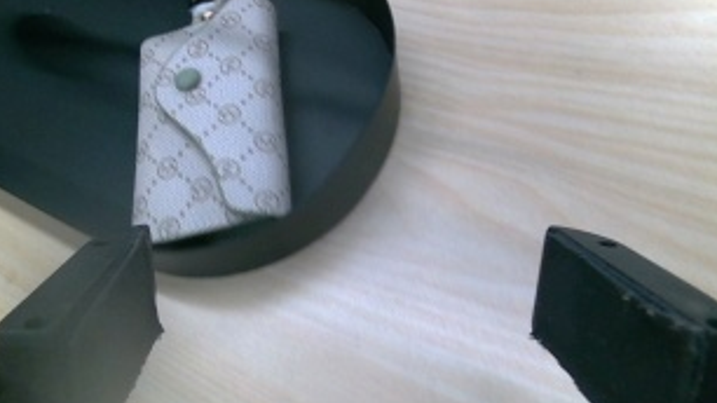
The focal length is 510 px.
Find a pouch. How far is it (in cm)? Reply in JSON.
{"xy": [214, 118], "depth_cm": 18.8}
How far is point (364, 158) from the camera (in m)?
0.176
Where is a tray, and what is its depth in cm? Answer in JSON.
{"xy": [366, 162], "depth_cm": 17.9}
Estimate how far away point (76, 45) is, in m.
0.270
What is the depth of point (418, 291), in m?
0.172
